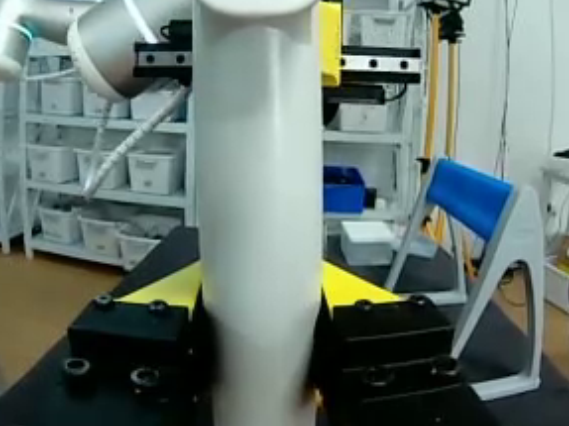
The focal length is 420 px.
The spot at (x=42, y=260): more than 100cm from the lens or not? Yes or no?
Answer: yes
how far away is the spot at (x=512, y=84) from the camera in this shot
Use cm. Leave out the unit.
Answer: 255.5
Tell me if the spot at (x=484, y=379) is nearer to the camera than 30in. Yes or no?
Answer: yes
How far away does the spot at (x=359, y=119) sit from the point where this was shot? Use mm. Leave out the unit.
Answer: 2091
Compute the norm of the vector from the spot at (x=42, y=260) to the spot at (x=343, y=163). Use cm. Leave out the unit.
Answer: 210.6
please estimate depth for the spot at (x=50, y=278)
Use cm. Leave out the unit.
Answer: 223.5
